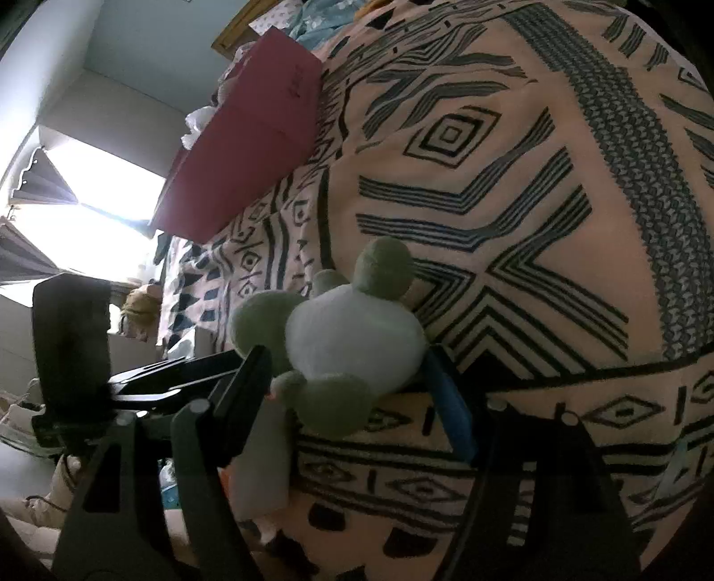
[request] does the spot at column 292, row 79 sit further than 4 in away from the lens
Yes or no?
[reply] Yes
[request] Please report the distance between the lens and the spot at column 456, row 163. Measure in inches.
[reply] About 5.6 in
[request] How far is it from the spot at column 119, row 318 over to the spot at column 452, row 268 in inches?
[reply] About 100.7 in
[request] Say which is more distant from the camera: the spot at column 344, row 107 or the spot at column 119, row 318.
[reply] The spot at column 119, row 318
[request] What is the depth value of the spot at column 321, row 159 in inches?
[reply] About 9.3 in
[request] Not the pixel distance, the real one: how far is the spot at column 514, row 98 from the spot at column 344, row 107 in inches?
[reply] About 6.6 in
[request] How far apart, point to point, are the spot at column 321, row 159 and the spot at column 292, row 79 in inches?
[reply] About 5.0 in
